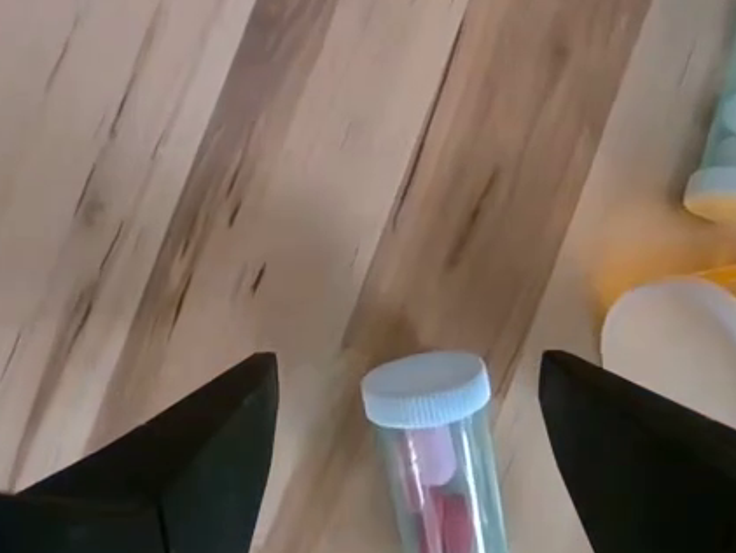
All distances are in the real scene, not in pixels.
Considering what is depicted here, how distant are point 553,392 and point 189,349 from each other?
0.242 ft

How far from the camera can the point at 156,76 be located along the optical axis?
0.376 feet

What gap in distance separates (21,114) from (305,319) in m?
0.070

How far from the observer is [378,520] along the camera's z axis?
133 millimetres

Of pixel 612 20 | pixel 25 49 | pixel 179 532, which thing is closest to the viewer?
pixel 179 532

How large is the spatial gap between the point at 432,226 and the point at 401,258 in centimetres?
1.0

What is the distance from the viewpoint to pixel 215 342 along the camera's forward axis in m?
0.121

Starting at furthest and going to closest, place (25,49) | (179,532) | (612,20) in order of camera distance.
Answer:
(612,20) > (25,49) > (179,532)

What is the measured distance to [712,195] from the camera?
5.25 inches

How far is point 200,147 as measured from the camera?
0.118 metres

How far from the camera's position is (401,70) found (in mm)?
126

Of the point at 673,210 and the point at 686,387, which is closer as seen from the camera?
the point at 686,387

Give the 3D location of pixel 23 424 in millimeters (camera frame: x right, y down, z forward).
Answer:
(-70, 30, 114)

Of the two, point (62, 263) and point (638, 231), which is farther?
point (638, 231)

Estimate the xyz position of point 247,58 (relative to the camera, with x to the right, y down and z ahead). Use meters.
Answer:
(-0.026, -0.046, 0.119)

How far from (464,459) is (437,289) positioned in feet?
0.125

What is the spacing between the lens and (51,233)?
4.42 inches

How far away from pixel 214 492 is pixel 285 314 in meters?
0.055

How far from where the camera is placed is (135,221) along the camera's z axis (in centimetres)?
11.6

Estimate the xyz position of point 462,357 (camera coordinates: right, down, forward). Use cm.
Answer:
(2.1, 1.8, 12.4)

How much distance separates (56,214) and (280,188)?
0.149 feet

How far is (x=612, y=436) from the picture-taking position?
8.0cm

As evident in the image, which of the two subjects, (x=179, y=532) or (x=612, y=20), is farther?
(x=612, y=20)
